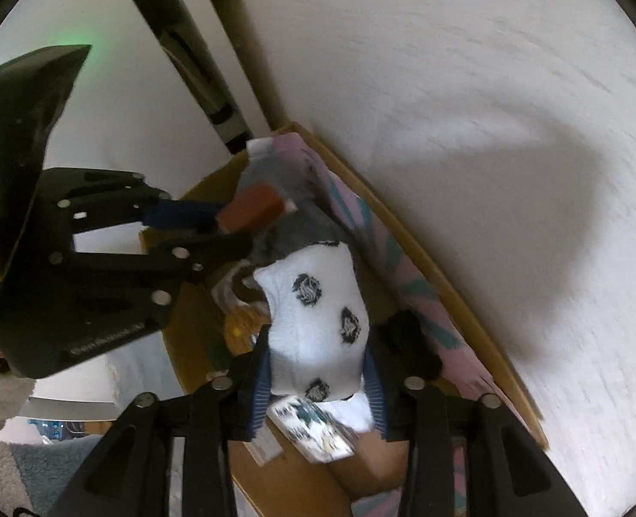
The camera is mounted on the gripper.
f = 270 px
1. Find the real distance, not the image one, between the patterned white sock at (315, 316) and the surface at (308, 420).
12.6cm
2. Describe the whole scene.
A black gripper holds a white item with dark motifs above an open cardboard box against a pale surface. The box contains assorted things, including grey fabric, a shiny packet and a pink cloth with bluish-green stripes. Another black mechanical arm reaches in from the left.
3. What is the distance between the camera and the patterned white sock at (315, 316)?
9.9cm
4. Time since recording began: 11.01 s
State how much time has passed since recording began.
11.01 s have passed since recording began.
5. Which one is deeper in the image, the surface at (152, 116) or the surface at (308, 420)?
The surface at (152, 116)
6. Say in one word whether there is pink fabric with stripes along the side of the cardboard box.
Yes
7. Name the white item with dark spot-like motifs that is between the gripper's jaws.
A rolled-up sock
